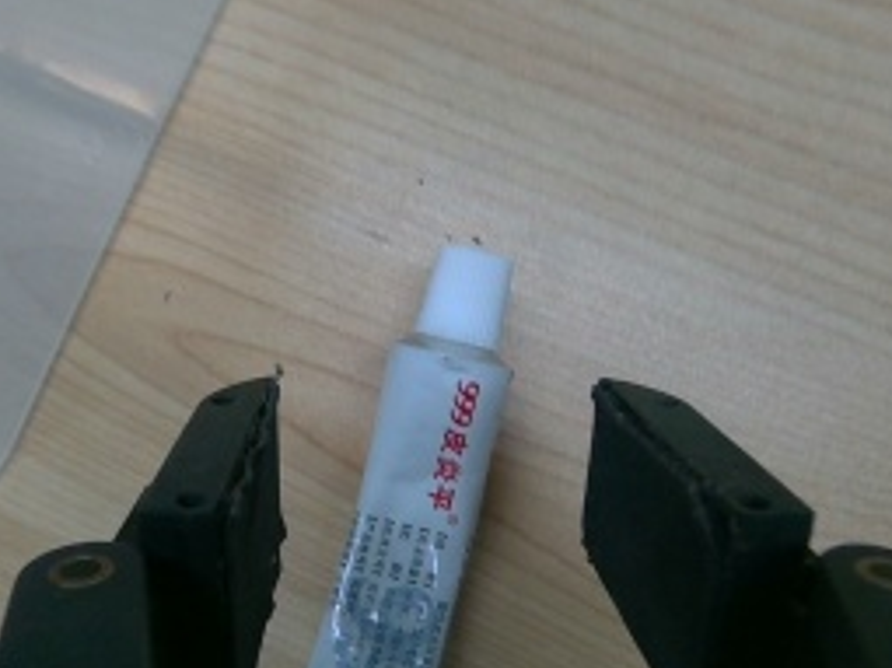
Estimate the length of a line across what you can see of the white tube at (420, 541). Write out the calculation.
Actual span ≈ 2.0 cm
Edge pixels: (356, 523), (467, 555)
Span in the image = √((467 − 356)² + (555 − 523)²) = 116 px
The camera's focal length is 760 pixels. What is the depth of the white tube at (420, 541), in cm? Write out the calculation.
Depth = focal length × actual span ÷ span in the image = 760 × 2.0 ÷ 116 = 13.1 cm
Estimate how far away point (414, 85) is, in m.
0.15
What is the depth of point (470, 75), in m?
0.15
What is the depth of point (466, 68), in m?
0.15
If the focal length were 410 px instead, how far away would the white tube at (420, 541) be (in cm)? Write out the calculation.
Depth = focal length × actual span ÷ span in the image = 410 × 2.0 ÷ 116 = 7.1 cm
